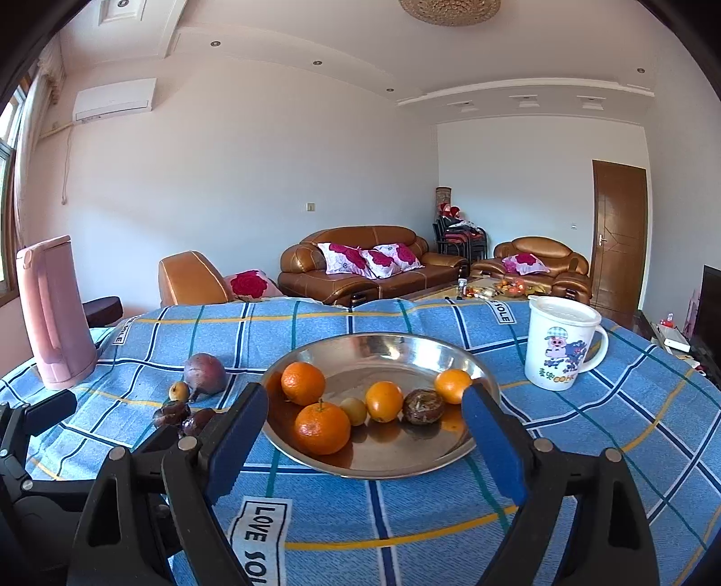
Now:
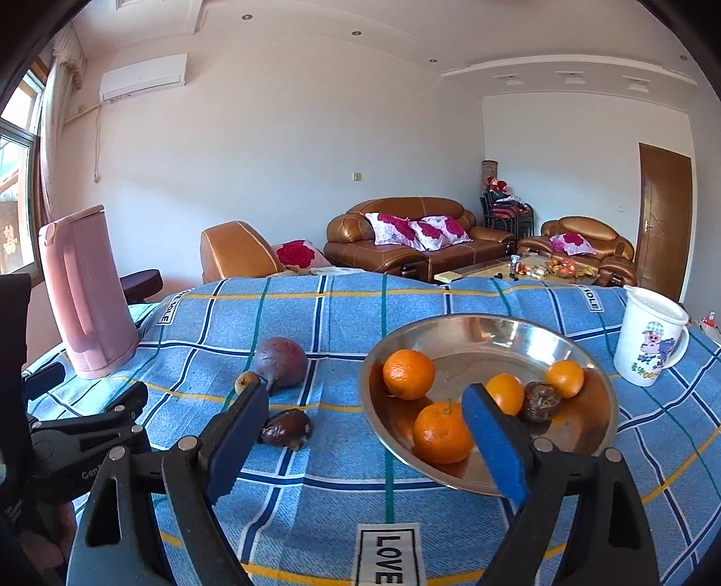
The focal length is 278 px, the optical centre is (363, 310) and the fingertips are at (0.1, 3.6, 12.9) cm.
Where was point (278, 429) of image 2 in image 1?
[192, 421]
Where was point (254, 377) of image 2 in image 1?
[184, 386]
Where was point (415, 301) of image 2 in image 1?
[320, 323]
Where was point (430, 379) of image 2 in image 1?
[320, 386]
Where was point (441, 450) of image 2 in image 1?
[312, 441]
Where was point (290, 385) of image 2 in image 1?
[213, 393]
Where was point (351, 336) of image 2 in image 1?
[266, 354]
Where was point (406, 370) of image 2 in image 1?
[295, 379]
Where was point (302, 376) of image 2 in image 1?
[222, 386]
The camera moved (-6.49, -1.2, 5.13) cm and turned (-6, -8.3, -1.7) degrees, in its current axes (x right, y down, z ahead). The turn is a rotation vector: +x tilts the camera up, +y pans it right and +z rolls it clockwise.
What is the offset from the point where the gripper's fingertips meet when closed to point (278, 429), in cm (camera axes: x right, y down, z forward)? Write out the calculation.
In image 1: (192, 421)
Lens distortion: too large to triangulate
Depth: about 17.9 cm
Right of the camera: about -6.1 cm
Down from the camera: about 8.5 cm
Offset = (right, down, depth) - fingertips = (-6.1, 8.5, 17.9) - (0.1, 3.6, 12.9) = (-6.2, 4.9, 5.0) cm
Between the fingers? no
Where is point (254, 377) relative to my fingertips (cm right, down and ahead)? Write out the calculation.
In image 1: (184, 386)
Lens distortion: too large to triangulate
Depth: about 24.7 cm
Right of the camera: about -10.5 cm
Down from the camera: about 6.4 cm
Offset = (right, down, depth) - fingertips = (-10.5, 6.4, 24.7) - (0.1, 3.6, 12.9) = (-10.6, 2.8, 11.8) cm
Between the fingers? no
